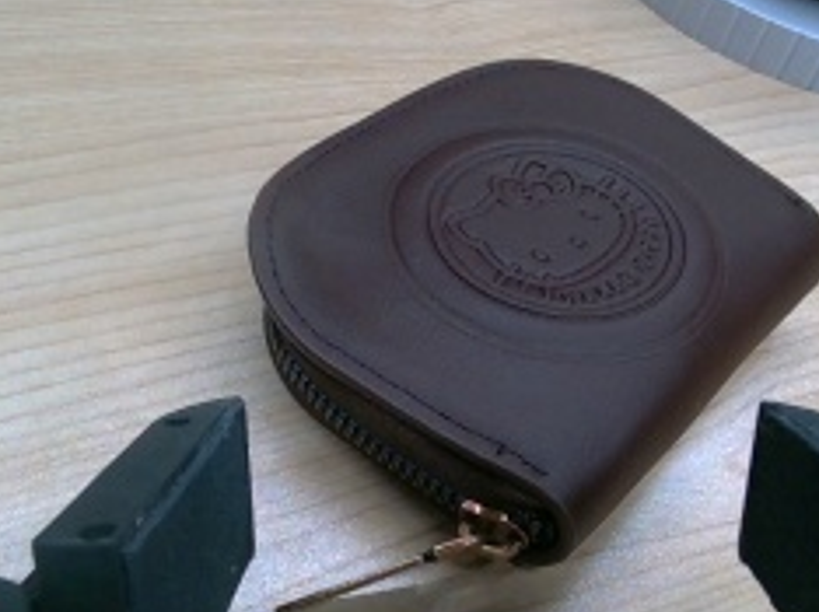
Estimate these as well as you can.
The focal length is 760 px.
From this photo, how wide is the brown zip coin pouch? Answer: roughly 0.086 m
Range to the brown zip coin pouch? Answer: roughly 0.138 m
